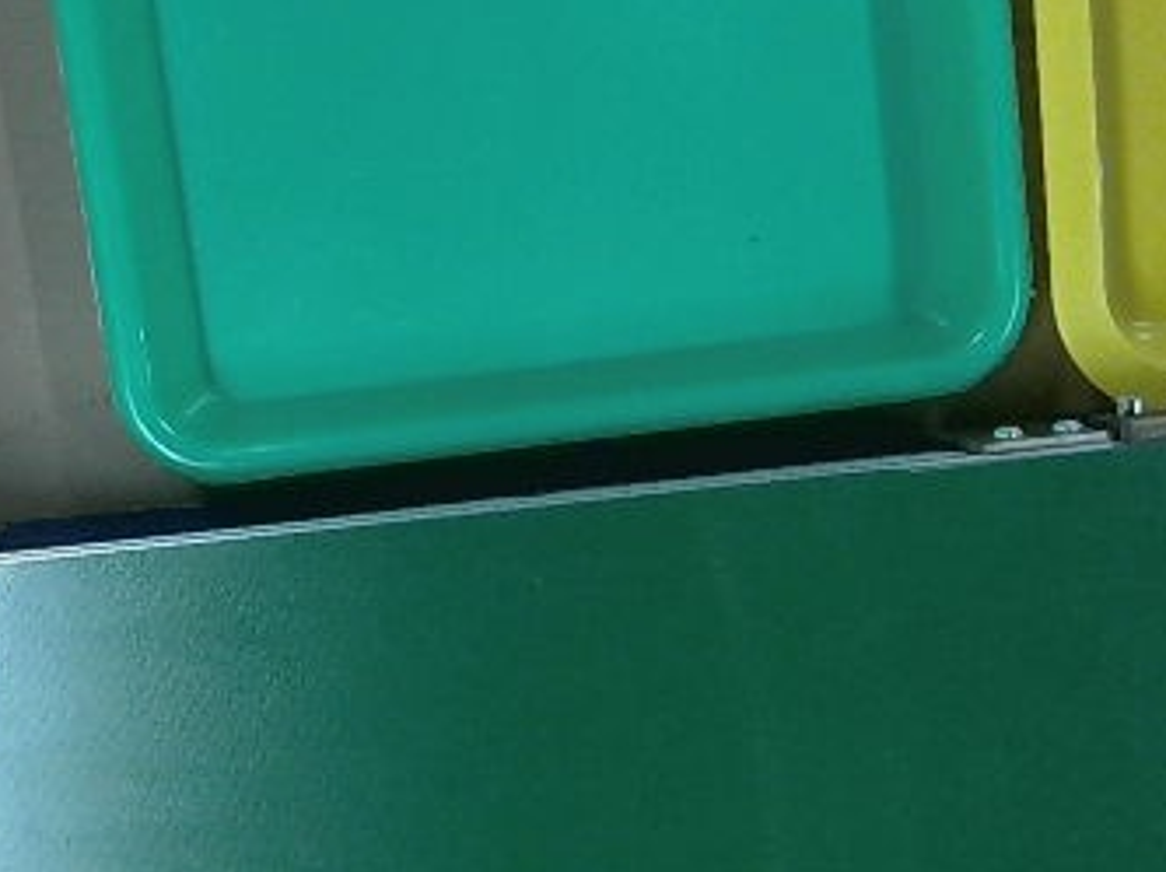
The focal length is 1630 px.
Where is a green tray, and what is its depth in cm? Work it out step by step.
Pixel: (544, 75)
Edge pixels: (73, 99), (1004, 22)
Size in the image = √((1004 - 73)² + (99 - 22)²) = 934 px
Physical size ≈ 24.9 cm
Distance from the camera = focal length · physical size / size in the image = 1630 · 24.9 / 934 = 43.5 cm
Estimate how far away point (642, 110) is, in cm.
45.9
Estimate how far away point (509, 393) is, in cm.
45.8
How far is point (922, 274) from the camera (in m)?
0.462
